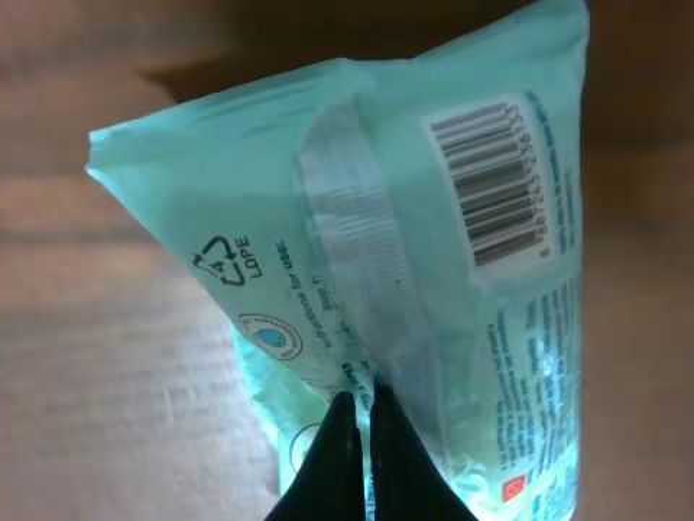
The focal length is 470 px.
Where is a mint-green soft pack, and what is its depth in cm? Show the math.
Position in the image: (353, 188)
Endpoints: (170, 251), (579, 261)
Apparent size = sqrt((579 - 170)**2 + (261 - 251)**2) = 409 px
Real size ~ 7.5 cm
Depth = focal length * real size / apparent size = 470 * 7.5 / 409 = 8.6 cm
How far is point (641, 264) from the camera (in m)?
0.11
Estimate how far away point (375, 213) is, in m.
0.08
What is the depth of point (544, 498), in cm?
10.6
